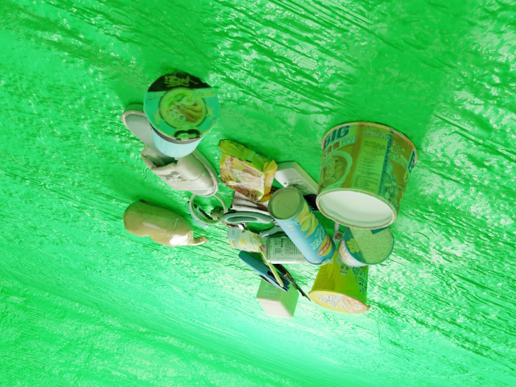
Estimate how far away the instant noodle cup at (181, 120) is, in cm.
79.6
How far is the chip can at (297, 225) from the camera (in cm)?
98.8
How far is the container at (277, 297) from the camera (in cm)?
146.4
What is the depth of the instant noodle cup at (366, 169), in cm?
77.6
